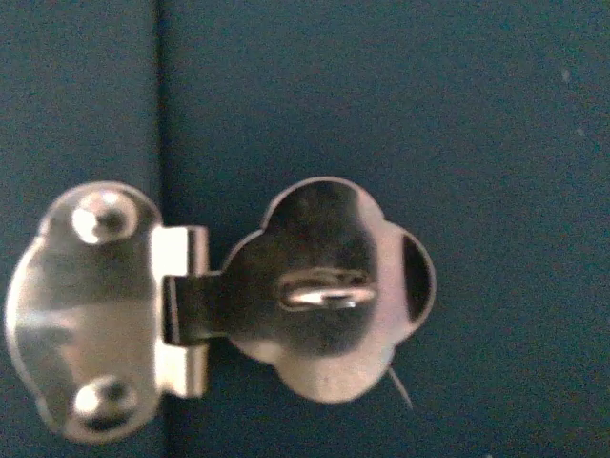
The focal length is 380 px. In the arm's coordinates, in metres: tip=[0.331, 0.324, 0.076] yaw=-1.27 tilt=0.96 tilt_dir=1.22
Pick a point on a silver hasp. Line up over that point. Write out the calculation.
Silver hasp: pixel (334, 363)
Spot straight below the gripper: (306, 371)
Error right in the image: about 0.007 m
Error up in the image: about 0.003 m
Image right, in the arm's axes = (cos(yaw), sin(yaw)) = (cos(-1.27), sin(-1.27)) = (0.296, -0.955)
Image up, in the arm's axes = (-sin(yaw), cos(yaw)) = (0.955, 0.296)
Move = error right * image right + error up * image up = 0.007 * (0.296, -0.955) + 0.003 * (0.955, 0.296) = (0.005, -0.006) m
Target = tip + move = (0.331, 0.324) + (0.005, -0.006) = (0.336, 0.318) m
Length of the move = sqrt(0.005^2 + (-0.006)^2) = 0.008 m
Already lined up (within 0.02 m)? 0.008 < 0.02, so yes
